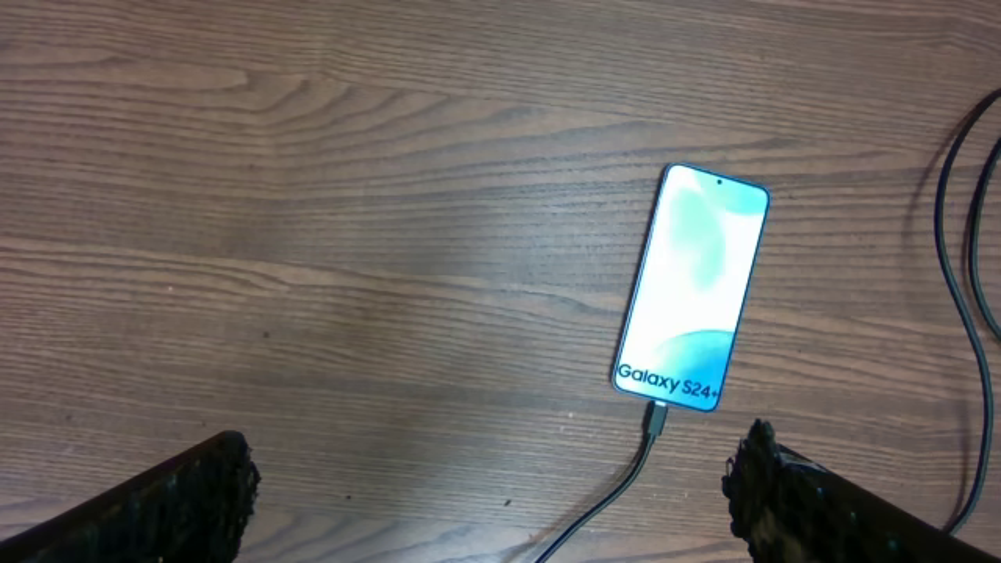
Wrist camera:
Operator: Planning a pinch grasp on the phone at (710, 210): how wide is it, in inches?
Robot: 2.9 in
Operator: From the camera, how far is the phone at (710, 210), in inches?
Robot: 13.4 in
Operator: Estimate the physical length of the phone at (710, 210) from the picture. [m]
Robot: 0.155 m
